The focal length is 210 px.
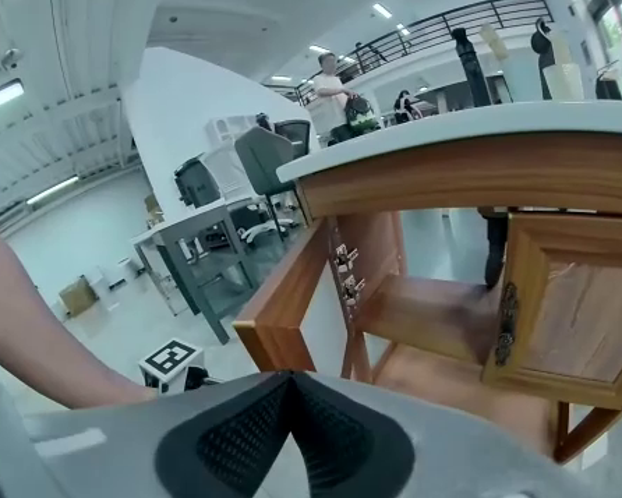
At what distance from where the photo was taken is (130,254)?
13.087 feet

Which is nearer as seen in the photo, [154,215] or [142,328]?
[142,328]

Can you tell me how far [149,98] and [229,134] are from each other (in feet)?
4.478

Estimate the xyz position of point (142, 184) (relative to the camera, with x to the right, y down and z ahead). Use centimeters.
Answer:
(-401.6, -166.0, 415.7)

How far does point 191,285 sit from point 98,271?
16.091 feet

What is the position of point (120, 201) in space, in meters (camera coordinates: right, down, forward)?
(-4.385, -1.225, 3.796)

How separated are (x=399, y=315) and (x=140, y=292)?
150.65 inches

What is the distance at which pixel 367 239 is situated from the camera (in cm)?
48.2

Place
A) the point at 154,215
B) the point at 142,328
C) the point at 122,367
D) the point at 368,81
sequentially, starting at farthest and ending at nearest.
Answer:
the point at 368,81 > the point at 154,215 > the point at 142,328 > the point at 122,367

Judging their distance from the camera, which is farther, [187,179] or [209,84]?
[209,84]

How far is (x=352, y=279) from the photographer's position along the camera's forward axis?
0.402m

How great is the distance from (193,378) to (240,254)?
101.4cm

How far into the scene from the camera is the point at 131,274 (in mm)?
3983

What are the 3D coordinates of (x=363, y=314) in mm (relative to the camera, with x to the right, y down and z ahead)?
(121, 148, 462)

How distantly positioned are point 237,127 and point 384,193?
3882 millimetres

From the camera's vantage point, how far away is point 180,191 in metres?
2.162

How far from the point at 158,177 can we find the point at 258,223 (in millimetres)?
1353

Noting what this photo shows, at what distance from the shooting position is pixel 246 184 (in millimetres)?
1600

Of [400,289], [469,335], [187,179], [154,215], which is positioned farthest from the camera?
[154,215]

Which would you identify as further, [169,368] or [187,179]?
[187,179]

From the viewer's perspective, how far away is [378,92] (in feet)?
16.653

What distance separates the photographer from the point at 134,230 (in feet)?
13.302

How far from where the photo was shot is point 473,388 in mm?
435
